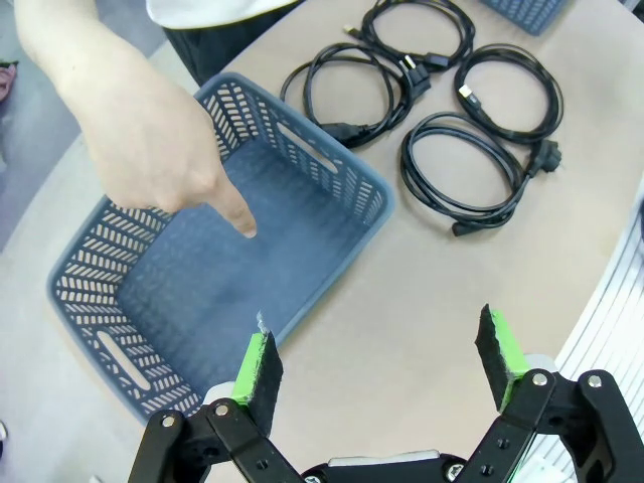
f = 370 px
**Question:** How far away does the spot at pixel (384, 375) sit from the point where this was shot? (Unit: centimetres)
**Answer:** Roughly 39.0 cm.

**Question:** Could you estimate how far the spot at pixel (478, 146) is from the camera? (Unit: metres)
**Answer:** Roughly 0.434 m.

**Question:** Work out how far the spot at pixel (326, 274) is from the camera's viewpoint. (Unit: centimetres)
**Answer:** Roughly 41.1 cm.

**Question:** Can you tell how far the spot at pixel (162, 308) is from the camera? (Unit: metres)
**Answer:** Roughly 0.416 m.

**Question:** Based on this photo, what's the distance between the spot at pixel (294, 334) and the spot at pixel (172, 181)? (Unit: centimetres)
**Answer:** Roughly 24.9 cm.

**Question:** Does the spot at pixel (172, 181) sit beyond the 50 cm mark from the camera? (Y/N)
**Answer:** N.

